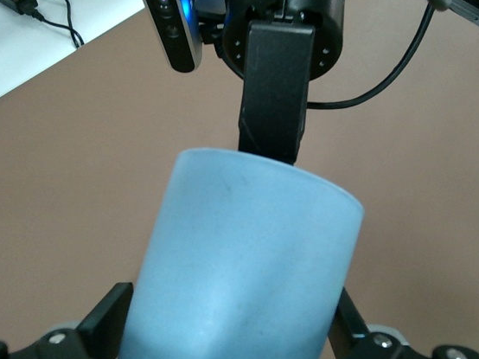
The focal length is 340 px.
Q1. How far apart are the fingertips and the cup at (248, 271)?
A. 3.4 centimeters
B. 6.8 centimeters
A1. B

